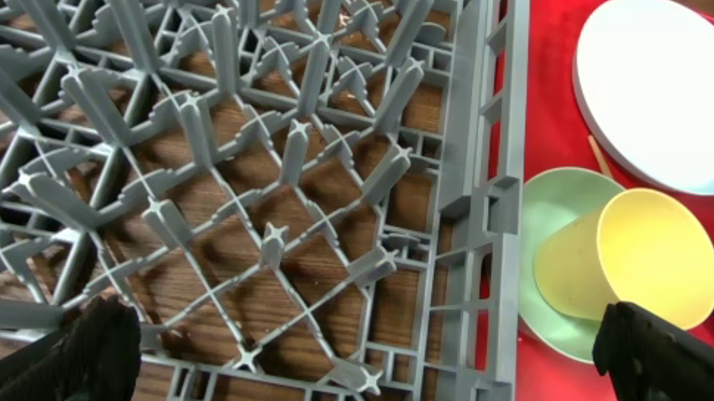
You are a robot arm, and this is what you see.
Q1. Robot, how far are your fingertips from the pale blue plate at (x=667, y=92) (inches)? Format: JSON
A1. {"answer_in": 16.5}

